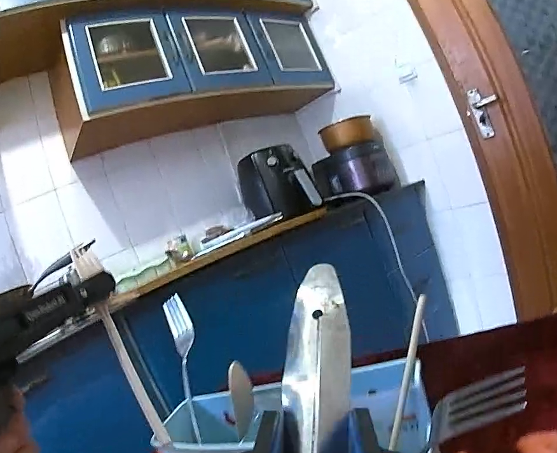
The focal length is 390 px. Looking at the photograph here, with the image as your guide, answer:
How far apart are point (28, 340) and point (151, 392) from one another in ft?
2.26

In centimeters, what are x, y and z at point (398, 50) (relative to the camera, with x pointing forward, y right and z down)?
(143.0, 45.6, -74.4)

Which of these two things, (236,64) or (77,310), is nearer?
(77,310)

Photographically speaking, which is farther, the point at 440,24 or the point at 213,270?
the point at 440,24

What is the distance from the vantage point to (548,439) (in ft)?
0.70

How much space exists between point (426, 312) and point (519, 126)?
2.599ft

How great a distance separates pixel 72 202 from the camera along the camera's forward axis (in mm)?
1218

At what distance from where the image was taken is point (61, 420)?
24.60 inches

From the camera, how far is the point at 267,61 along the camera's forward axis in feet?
4.80

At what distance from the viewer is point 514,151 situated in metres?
1.14

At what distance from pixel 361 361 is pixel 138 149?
1.21 metres

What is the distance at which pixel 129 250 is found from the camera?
1296mm

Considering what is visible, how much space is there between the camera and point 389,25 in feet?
4.65

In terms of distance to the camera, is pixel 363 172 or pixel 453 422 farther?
pixel 363 172

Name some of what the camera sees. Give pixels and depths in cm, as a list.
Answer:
- metal fork (182,340): 32.7 cm
- chopstick (408,365): 20.7 cm
- flat metal utensil (318,340): 12.6 cm
- spoon (240,397): 24.0 cm

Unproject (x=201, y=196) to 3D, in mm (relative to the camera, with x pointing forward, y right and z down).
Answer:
(1513, -301, -123)

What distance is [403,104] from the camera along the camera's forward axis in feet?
4.89

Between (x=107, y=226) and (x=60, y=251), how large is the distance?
0.629 ft
